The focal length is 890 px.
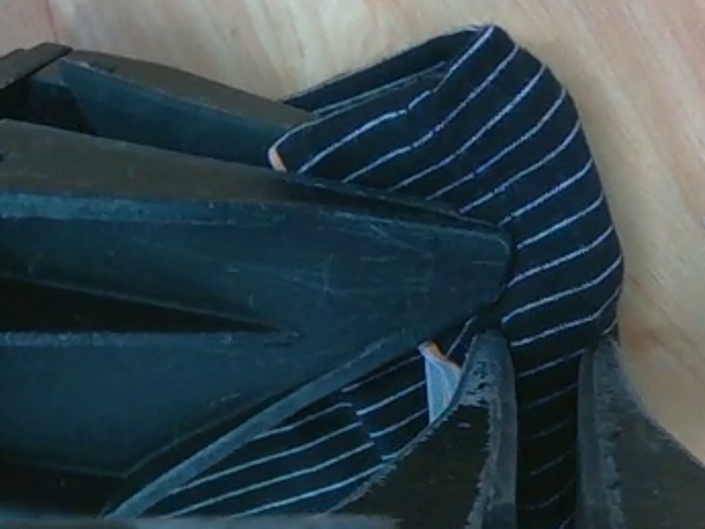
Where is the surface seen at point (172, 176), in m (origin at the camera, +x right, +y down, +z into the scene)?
(-0.025, -0.013, 0.136)

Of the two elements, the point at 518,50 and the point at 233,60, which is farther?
the point at 233,60

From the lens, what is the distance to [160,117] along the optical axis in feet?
0.528

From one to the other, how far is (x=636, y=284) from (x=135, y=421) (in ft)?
0.273

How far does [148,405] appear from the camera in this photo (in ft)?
0.480

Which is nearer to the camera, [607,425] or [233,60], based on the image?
[607,425]

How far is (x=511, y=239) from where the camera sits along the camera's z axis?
0.453 feet

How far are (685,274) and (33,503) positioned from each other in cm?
10.8

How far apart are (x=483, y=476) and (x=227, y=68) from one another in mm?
124

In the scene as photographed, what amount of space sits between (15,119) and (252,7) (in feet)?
0.156

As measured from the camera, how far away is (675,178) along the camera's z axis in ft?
0.446

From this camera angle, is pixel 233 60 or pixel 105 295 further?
pixel 233 60

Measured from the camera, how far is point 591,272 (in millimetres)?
138

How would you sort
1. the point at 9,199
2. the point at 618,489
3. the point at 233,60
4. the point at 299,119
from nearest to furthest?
the point at 618,489 < the point at 9,199 < the point at 299,119 < the point at 233,60

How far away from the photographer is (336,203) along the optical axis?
13.5 centimetres

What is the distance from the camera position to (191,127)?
0.159m

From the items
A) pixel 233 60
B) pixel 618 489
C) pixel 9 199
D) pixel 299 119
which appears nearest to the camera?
pixel 618 489

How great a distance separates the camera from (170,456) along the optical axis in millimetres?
149

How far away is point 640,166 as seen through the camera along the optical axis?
0.139 m

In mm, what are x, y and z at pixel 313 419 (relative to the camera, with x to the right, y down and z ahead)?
(-6, 27, 161)

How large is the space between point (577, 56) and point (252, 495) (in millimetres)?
98

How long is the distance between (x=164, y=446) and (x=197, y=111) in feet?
0.181

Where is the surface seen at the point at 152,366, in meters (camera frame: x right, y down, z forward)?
(-0.029, 0.015, 0.143)
